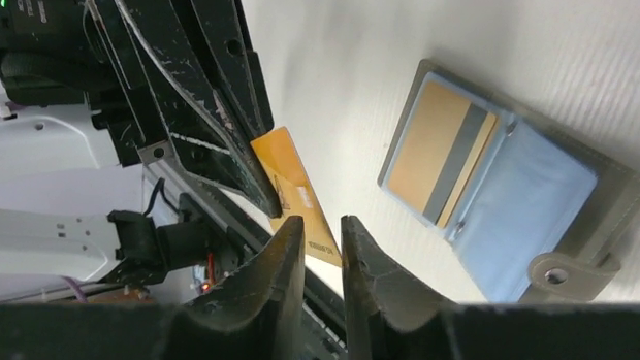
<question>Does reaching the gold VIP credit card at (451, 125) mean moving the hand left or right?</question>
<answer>Right</answer>
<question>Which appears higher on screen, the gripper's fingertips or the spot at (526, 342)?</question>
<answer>The gripper's fingertips</answer>
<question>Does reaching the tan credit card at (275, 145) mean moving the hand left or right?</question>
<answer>Left</answer>
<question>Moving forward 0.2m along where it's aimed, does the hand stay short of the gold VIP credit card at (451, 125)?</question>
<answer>Nope</answer>
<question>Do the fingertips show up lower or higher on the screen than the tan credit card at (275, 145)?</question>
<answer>Lower</answer>
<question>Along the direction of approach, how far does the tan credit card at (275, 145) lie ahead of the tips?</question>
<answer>Approx. 38mm</answer>
